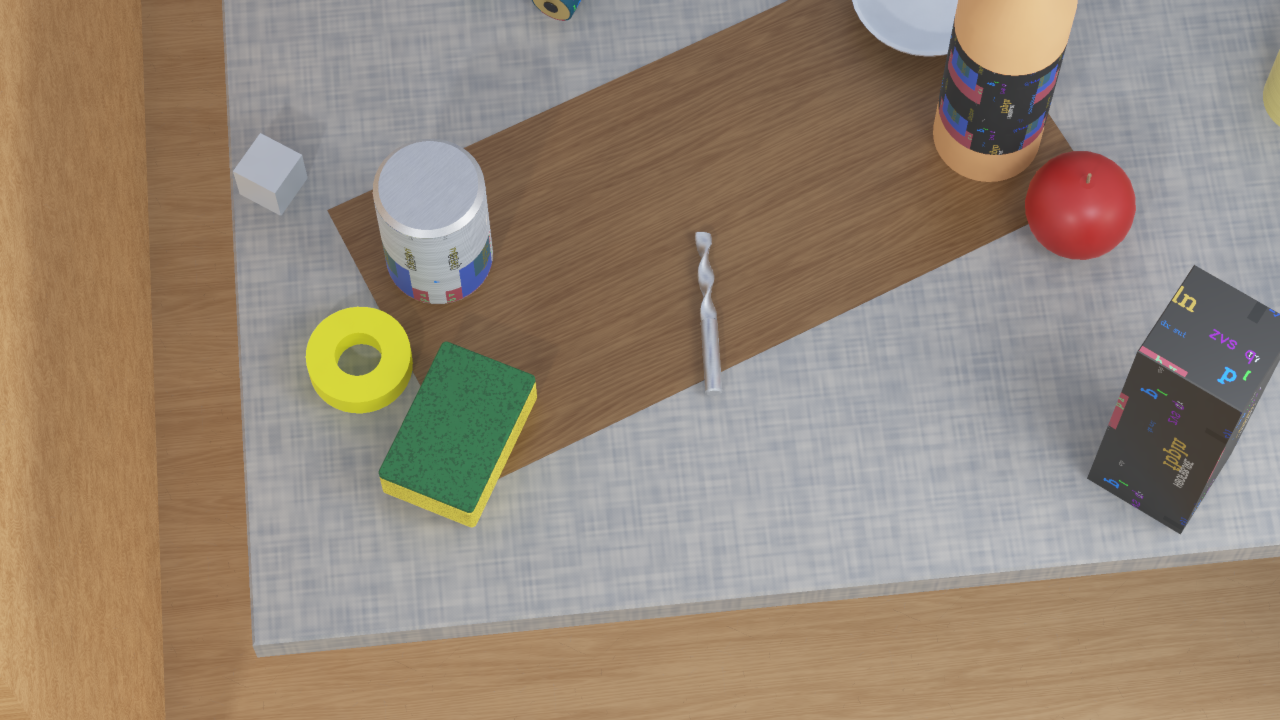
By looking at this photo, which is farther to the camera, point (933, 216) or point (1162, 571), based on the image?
point (1162, 571)

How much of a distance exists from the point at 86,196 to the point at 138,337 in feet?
0.84

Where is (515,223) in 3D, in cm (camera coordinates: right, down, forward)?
(-8.7, -9.5, 192.8)

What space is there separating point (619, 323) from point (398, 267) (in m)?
0.16

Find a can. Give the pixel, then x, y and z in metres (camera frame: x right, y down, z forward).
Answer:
(433, 220), at (-0.135, -0.091, 1.806)

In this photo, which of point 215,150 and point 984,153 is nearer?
point 984,153

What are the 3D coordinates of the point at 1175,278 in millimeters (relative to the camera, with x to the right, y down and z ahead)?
(371, -56, 1911)

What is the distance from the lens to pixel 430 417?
1832 mm

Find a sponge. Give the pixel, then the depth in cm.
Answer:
(458,434), 182.7 cm

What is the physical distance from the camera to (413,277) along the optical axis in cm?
186.6

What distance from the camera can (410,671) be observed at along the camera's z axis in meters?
2.51

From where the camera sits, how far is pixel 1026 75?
1.80 meters

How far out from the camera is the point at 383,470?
1.82m

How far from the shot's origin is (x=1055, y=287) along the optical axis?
190.8 cm

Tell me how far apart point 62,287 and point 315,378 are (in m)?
0.39

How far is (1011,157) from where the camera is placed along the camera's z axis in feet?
6.27

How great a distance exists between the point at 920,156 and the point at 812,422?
0.22 m

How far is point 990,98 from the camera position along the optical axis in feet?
6.02
